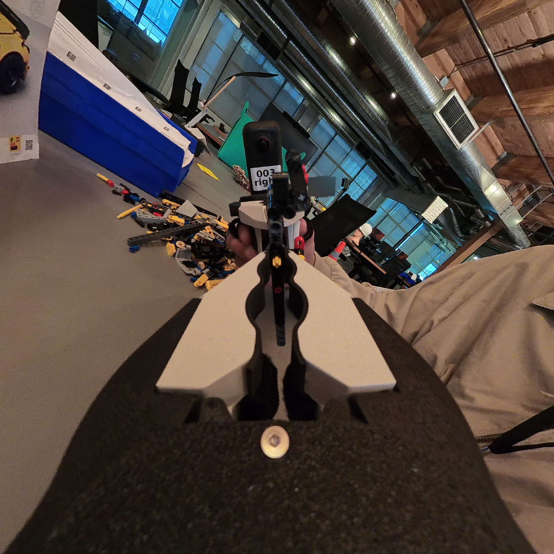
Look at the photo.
The image puts the tan sleeve seen at (458, 314) at a depth of 0.389 m.
The image puts the blue bin seen at (108, 128) at a depth of 0.363 m.
The image puts the grey counter seen at (56, 298) at a depth of 0.189 m.
The image puts the spot at pixel (440, 151) at a depth of 3.733 m.
The image puts the long black studded beam seen at (278, 298) at a depth of 0.146 m.
The image puts the black strap seen at (533, 428) at a depth of 0.259 m.
